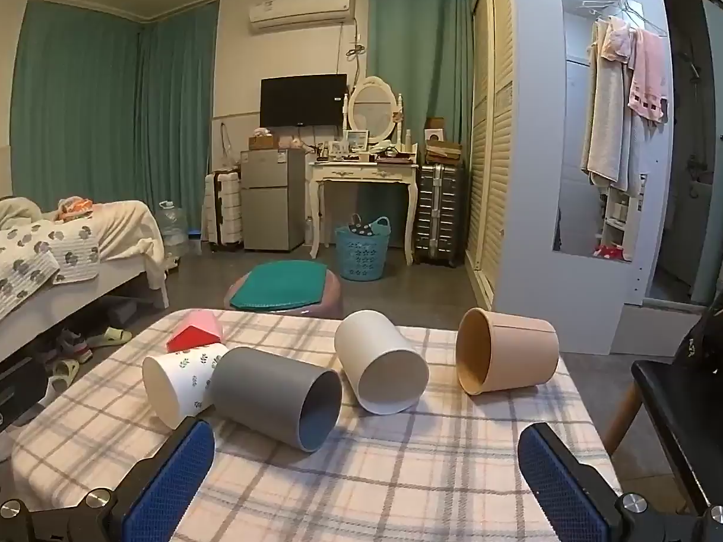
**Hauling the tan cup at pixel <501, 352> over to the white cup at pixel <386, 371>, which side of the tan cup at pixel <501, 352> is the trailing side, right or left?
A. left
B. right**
B

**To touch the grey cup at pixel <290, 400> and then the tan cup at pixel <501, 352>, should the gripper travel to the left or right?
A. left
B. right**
B

